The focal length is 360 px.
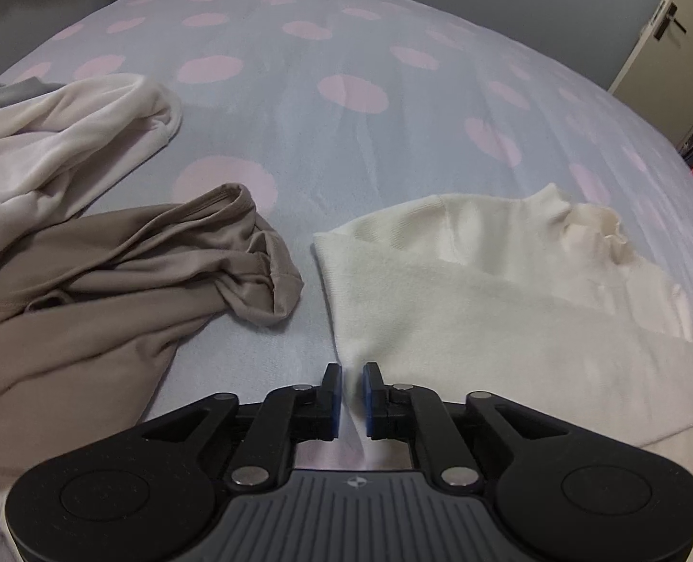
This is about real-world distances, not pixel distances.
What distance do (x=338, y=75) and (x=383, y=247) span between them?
238mm

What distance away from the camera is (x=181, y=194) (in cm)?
20.6

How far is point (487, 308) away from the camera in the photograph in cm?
19.8

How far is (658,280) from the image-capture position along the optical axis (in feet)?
0.951

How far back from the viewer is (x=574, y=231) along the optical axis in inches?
10.50

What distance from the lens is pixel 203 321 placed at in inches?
6.60

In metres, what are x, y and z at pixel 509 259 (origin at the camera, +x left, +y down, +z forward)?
(-0.117, -0.016, 0.236)

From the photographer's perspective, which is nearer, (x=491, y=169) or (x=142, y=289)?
(x=142, y=289)

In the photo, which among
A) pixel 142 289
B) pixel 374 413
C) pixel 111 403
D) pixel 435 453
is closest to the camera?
pixel 435 453

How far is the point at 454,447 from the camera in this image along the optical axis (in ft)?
0.226

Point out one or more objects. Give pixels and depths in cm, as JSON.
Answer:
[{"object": "tan garment", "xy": [115, 274], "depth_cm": 15.5}, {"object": "bed", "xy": [354, 39], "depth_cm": 40.4}]

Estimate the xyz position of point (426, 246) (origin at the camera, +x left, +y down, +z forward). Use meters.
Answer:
(-0.051, -0.022, 0.220)

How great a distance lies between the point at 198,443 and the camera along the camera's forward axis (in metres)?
0.067

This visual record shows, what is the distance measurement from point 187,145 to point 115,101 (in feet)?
0.222

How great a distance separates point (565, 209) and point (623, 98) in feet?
5.958

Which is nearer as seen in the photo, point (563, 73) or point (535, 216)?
point (535, 216)

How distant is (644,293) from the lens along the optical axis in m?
0.270

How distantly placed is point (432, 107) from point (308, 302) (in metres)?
0.268
